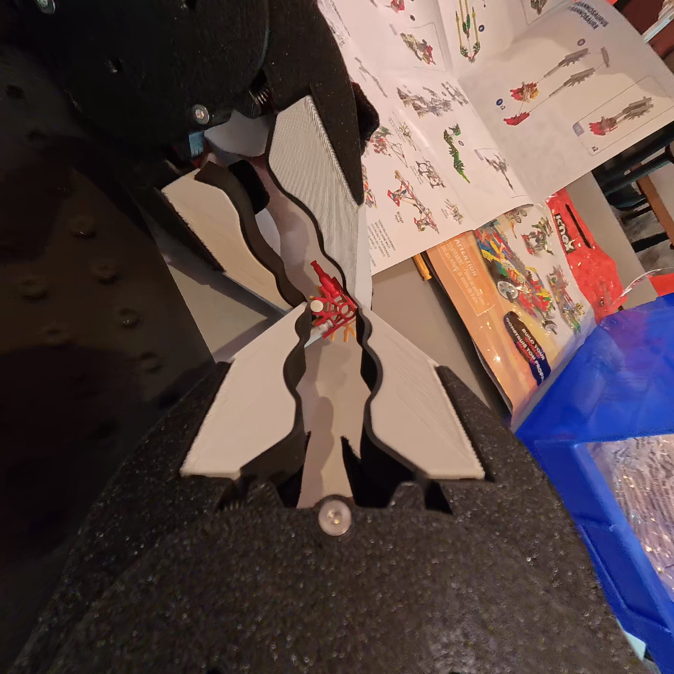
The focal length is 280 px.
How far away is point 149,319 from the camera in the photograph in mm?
126

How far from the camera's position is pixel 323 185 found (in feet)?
0.367

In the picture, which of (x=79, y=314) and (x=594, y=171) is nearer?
(x=79, y=314)

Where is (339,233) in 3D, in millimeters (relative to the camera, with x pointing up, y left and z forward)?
(46, -1, 125)

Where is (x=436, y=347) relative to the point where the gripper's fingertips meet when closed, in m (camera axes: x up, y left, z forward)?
(-0.023, -0.079, 0.073)

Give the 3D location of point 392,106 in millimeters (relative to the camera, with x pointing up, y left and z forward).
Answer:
(216, -52, 265)

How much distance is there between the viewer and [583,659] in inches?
1.47

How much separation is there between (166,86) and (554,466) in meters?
0.295

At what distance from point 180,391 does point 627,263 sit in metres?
0.655

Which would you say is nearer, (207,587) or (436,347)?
(207,587)

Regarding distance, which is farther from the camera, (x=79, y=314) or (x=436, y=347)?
(x=436, y=347)

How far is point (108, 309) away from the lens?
4.73 inches

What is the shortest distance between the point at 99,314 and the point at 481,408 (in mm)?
148

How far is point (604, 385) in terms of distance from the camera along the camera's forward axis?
22.7 cm

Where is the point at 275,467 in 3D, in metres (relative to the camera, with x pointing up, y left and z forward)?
(-0.031, 0.015, 0.068)

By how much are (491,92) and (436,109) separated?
105mm

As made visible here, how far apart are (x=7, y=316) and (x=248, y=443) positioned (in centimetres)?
11.3

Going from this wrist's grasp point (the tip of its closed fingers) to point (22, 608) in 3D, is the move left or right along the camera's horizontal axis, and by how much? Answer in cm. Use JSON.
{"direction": "left", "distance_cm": 10.1}

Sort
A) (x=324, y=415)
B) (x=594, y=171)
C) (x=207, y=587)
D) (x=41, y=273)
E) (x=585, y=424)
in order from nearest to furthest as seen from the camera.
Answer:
(x=207, y=587) → (x=41, y=273) → (x=324, y=415) → (x=585, y=424) → (x=594, y=171)

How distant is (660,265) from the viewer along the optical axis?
111.70 inches

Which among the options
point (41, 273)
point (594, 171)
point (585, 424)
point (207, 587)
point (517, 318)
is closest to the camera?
point (207, 587)

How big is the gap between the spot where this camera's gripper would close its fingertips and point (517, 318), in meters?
0.203

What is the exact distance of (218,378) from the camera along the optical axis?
88mm

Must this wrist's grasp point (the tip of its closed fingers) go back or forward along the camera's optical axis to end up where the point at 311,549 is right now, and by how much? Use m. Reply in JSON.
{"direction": "back", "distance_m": 0.105}

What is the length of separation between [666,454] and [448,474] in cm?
28.8

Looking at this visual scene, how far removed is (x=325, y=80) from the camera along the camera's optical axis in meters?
0.091

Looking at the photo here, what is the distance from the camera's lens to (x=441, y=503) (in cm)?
6.2
